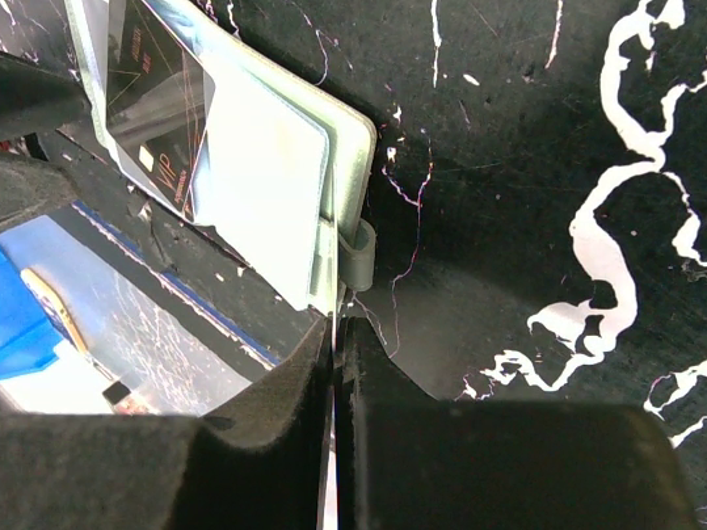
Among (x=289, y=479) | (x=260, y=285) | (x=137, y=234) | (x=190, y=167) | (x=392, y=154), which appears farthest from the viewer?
(x=137, y=234)

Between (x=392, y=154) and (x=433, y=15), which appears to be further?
(x=392, y=154)

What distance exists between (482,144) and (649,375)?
77 millimetres

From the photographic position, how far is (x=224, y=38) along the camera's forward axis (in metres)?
0.163

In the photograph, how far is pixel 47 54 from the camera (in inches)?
10.50

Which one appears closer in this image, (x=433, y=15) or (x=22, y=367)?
(x=433, y=15)

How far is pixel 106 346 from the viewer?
669 mm

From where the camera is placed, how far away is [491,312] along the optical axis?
16.3 cm

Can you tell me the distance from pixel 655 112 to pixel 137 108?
7.34 inches

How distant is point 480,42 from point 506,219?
46mm

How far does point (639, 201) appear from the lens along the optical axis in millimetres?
112

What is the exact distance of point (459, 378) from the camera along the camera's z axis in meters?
0.194

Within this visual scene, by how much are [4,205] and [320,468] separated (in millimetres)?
131

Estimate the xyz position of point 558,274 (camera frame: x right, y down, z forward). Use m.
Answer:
(0.055, 0.003, 0.137)

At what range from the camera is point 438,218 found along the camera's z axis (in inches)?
6.07

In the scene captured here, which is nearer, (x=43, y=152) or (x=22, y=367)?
(x=43, y=152)

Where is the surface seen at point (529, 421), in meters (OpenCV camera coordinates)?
(0.012, 0.010, 0.033)

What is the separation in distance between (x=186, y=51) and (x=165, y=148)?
0.053m

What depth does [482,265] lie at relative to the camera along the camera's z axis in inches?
6.05

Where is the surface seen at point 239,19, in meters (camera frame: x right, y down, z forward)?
(-0.035, -0.077, 0.161)

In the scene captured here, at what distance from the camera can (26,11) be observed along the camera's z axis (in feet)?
0.833

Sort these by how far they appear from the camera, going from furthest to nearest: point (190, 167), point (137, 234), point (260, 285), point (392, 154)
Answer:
point (137, 234) > point (260, 285) > point (190, 167) > point (392, 154)

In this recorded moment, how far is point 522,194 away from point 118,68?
0.163 metres
